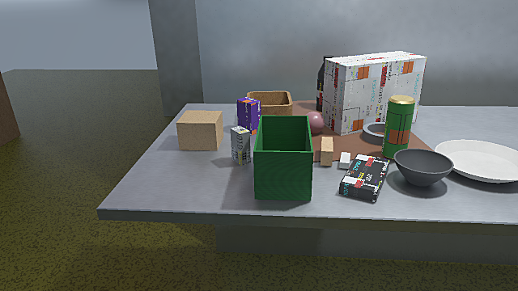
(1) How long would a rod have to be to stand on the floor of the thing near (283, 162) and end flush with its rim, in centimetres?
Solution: 9.4cm
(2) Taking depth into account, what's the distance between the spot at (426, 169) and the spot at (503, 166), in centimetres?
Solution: 16.6cm
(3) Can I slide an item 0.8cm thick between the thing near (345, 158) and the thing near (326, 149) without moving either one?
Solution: yep
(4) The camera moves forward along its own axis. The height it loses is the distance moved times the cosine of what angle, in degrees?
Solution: 65 deg
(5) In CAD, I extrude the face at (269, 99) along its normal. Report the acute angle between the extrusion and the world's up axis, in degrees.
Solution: 90 deg
